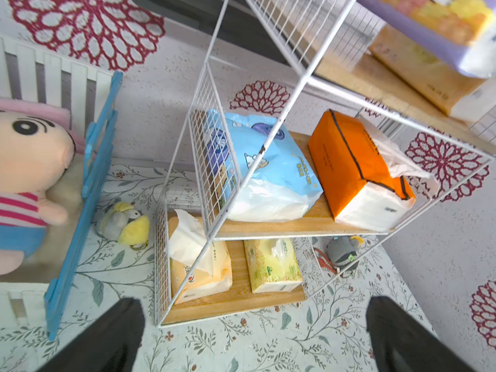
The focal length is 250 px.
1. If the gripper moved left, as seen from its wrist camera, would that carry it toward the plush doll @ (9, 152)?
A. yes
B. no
A
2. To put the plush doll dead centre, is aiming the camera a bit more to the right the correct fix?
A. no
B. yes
A
